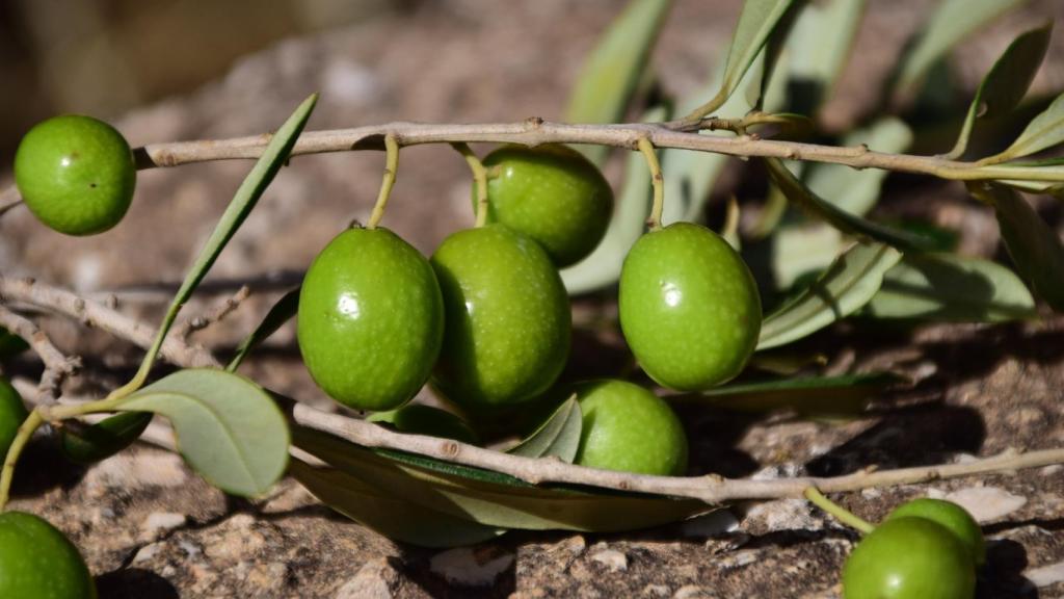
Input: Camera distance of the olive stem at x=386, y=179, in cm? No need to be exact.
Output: 23 centimetres
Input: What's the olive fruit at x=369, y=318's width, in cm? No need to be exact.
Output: 2 centimetres
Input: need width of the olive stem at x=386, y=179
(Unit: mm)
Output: 2 millimetres
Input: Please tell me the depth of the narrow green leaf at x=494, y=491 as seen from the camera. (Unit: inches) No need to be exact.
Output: 9 inches
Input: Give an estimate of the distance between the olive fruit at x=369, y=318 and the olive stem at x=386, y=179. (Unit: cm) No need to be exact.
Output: 2 centimetres
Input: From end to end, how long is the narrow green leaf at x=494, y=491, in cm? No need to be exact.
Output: 6 centimetres
